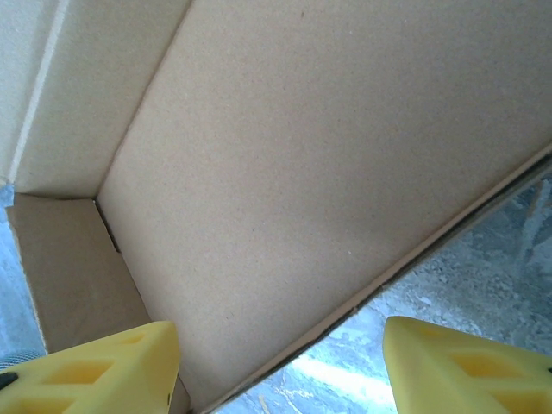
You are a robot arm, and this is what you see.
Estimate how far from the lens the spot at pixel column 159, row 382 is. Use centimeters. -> 8.1
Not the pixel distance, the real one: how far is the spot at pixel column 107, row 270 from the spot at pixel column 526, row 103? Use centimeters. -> 21.7
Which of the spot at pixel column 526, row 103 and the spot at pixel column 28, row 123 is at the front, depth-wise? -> spot at pixel column 526, row 103
